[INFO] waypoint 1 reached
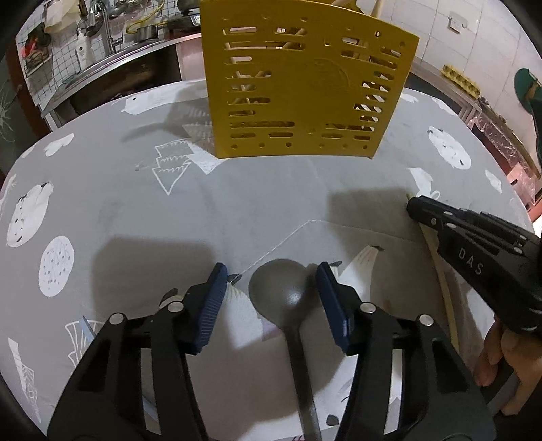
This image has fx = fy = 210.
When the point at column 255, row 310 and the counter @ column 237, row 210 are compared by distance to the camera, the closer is the point at column 255, row 310.
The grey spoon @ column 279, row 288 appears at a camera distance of 12 cm.
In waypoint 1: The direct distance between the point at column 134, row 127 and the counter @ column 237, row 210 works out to 17 cm.
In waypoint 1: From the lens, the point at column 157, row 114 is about 20 cm away.
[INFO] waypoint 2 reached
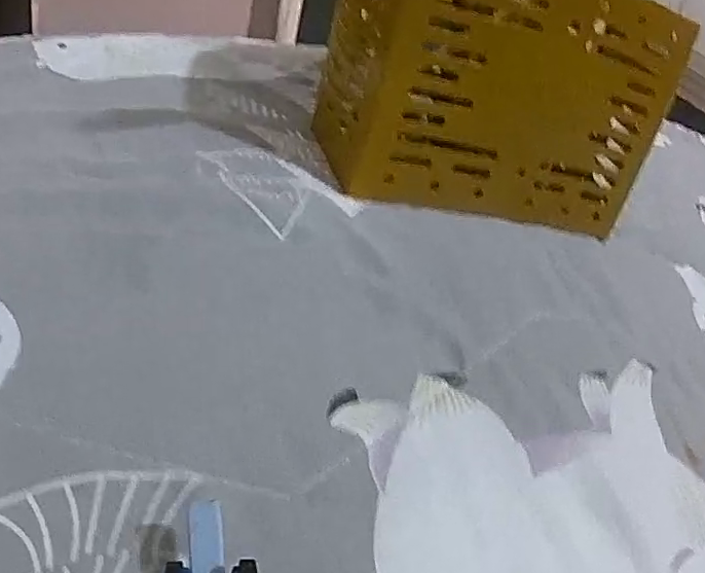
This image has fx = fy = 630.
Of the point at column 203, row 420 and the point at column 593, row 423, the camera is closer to the point at column 203, row 420.
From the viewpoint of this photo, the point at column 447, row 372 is 21 cm away.
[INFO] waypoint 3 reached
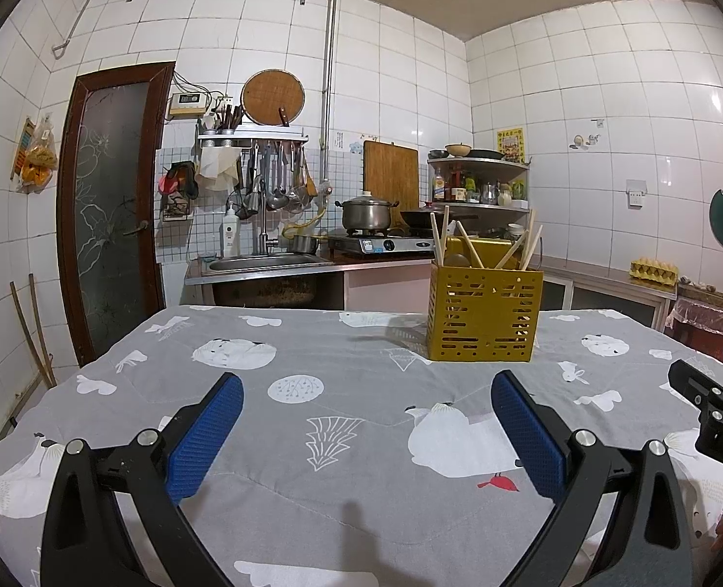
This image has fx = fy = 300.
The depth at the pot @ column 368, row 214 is 143 cm.
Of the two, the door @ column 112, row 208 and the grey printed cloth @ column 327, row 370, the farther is the door.
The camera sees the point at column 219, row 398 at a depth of 9 cm.
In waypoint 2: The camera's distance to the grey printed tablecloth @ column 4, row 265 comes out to 19 cm.
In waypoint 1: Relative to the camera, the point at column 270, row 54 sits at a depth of 10 cm.
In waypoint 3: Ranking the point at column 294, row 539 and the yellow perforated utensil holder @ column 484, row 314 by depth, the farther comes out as the yellow perforated utensil holder @ column 484, row 314.
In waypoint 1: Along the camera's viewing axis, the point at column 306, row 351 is 10 cm out.
